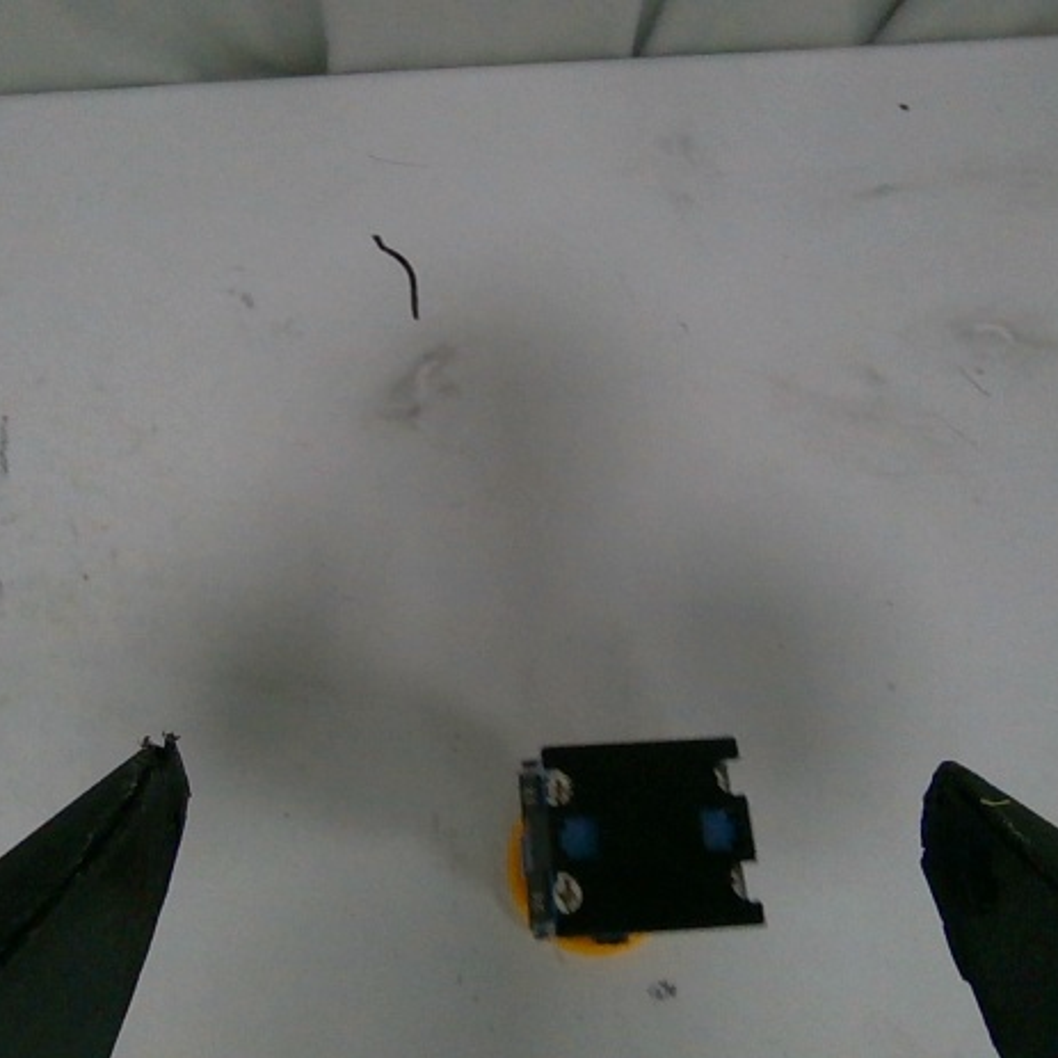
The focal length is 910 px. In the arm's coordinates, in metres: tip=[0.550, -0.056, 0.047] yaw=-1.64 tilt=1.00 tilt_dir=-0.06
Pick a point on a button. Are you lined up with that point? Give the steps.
Button: pixel (640, 839)
Going straight down, the gripper lands at: (511, 842)
Gap right in the picture ≈ 0.020 m
Gap up in the picture ≈ -0.001 m
Picture right, in the arm's axes = (cos(yaw), sin(yaw)) = (cos(-1.64), sin(-1.64)) = (-0.069, -0.998)
Picture up, in the arm's axes = (-sin(yaw), cos(yaw)) = (0.998, -0.069)
Move = gap right * picture right + gap up * picture up = 0.020 * (-0.069, -0.998) + (-0.001) * (0.998, -0.069) = (-0.002, -0.020) m
Goal = tip + move = (0.550, -0.056) + (-0.002, -0.020) = (0.548, -0.076) m
Distance to move = sqrt((-0.002)^2 + (-0.020)^2) = 0.02010 m
Lined up (within 0.02 m)? 0.02010 >= 0.02, so no
